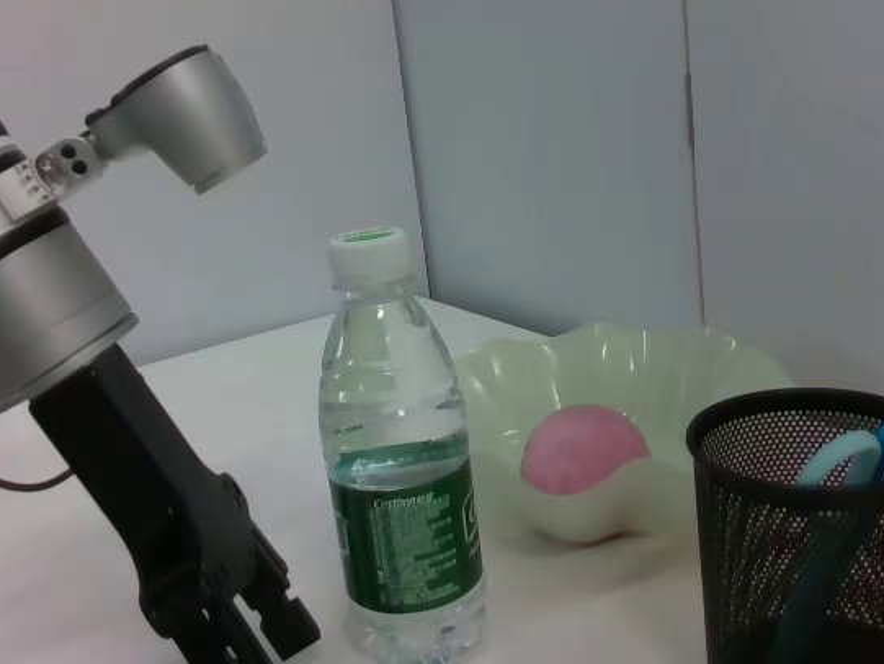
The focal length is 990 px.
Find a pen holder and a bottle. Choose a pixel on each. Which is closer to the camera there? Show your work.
Pen holder: pixel (821, 574), depth ≈ 31.4 cm
Bottle: pixel (392, 426), depth ≈ 38.2 cm
Depths: 31.4 < 38.2
Closer to the camera: pen holder
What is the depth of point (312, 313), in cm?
96.2
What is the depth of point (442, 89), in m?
0.903
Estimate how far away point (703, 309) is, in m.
0.672
